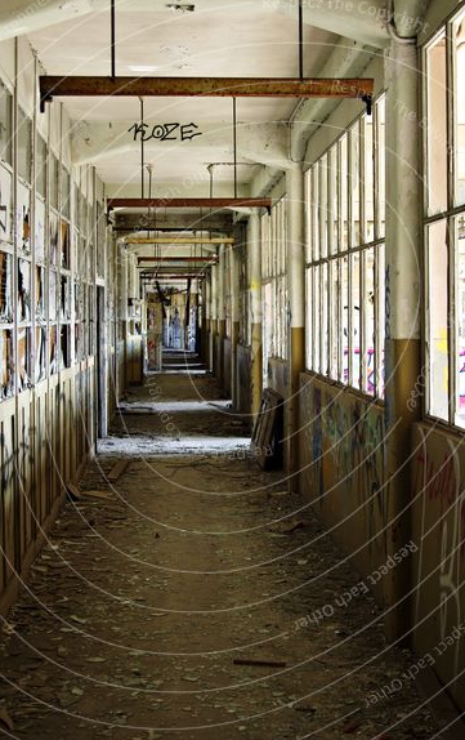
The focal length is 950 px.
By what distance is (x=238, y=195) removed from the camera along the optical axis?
14792 millimetres

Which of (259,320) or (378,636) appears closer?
(378,636)

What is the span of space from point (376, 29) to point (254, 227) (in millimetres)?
9472

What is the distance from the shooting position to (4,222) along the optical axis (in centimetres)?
597

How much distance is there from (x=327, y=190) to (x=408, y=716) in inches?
202

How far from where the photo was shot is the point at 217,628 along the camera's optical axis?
586 centimetres

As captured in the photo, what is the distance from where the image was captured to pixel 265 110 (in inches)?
367

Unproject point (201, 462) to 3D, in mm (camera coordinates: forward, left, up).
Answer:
(12083, 389, -1163)

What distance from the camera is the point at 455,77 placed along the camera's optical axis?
464 cm

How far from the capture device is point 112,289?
1700 cm

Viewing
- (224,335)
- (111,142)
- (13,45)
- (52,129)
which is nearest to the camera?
(13,45)

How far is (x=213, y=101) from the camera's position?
8933mm

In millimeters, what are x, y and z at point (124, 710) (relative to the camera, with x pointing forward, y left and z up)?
(4647, 521, -1645)

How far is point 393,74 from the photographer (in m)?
5.35

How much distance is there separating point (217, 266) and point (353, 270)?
18.8 metres

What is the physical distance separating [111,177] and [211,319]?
592 inches

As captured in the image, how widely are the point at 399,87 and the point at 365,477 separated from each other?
2.69m

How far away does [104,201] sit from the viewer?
44.0ft

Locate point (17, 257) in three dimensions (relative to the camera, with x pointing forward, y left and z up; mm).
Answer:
(6469, 1448, 760)

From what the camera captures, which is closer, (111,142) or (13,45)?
(13,45)

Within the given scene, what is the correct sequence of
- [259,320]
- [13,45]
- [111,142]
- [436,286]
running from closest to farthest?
[436,286]
[13,45]
[111,142]
[259,320]

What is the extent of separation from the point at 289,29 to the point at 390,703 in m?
4.63

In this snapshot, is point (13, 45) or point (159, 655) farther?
point (13, 45)
